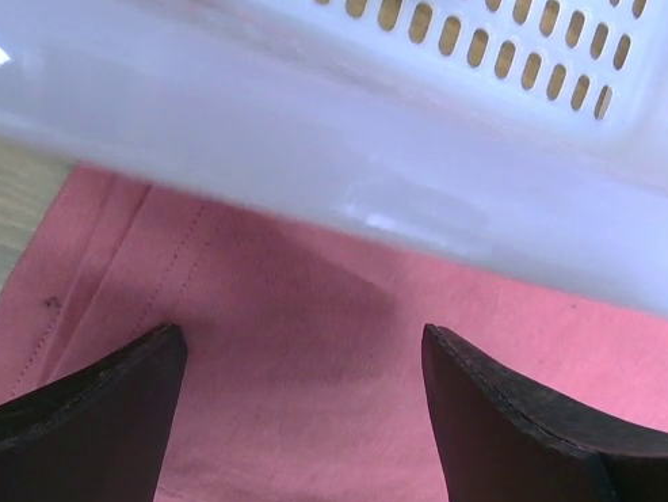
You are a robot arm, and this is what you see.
Identify whichever of the spot at pixel column 478, row 72 and the spot at pixel column 496, row 425 lies farther from the camera.
Answer:
spot at pixel column 478, row 72
When you look at this photo, can you tell me which of the two, the spot at pixel column 252, row 109 or the spot at pixel column 231, row 373, is positioned farther away from the camera that took it?
Answer:
spot at pixel column 231, row 373
From this vantage point, how far off is the spot at pixel column 259, row 352 in centimeters?
Answer:
15.7
